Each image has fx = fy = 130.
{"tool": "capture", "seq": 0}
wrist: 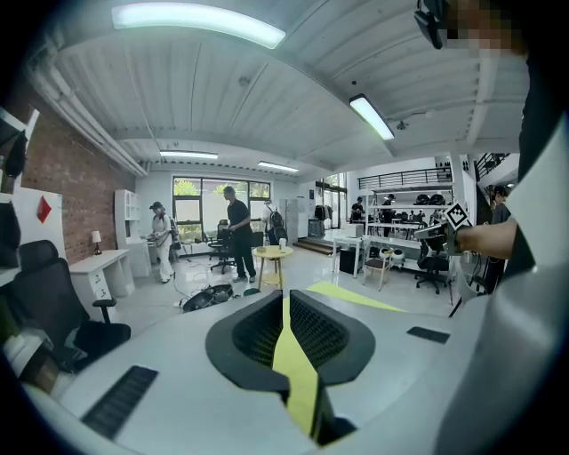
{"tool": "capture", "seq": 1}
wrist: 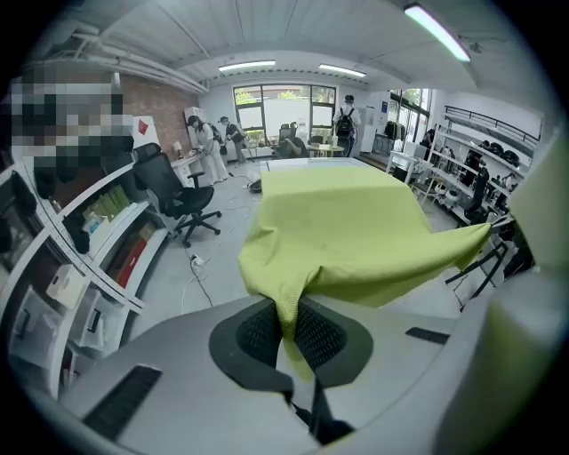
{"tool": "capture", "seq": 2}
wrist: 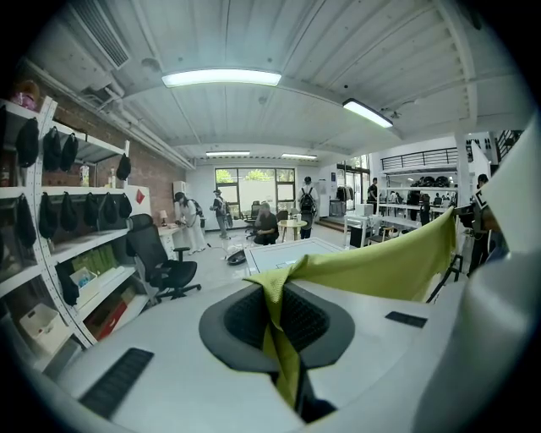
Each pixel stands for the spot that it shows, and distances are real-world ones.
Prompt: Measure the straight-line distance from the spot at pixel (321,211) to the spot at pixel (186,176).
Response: 27.5 feet.

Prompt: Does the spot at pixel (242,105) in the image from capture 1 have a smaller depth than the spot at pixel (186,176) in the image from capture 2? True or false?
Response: True.

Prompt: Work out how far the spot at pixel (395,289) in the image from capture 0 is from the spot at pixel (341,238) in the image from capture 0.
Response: 6.2 feet.

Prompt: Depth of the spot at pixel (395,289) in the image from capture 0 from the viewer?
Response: 8.4 feet.

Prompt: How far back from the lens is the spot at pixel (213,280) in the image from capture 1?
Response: 5.0 feet.

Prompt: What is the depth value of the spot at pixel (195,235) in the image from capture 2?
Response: 13.2 feet.

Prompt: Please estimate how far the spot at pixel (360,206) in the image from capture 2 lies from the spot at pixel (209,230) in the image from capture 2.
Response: 24.0 feet.

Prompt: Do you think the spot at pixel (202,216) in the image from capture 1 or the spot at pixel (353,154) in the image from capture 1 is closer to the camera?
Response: The spot at pixel (202,216) in the image from capture 1.

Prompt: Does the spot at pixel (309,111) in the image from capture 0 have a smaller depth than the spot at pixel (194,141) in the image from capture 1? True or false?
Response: True.

